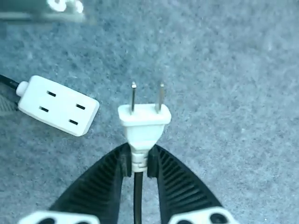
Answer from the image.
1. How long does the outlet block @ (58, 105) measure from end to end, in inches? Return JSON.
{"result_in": 2.0}
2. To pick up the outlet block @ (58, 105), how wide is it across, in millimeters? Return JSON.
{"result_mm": 29}
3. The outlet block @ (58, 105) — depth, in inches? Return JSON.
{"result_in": 5.8}
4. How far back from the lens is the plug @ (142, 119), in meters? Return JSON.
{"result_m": 0.104}
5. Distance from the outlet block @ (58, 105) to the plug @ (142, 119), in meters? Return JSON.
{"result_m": 0.076}
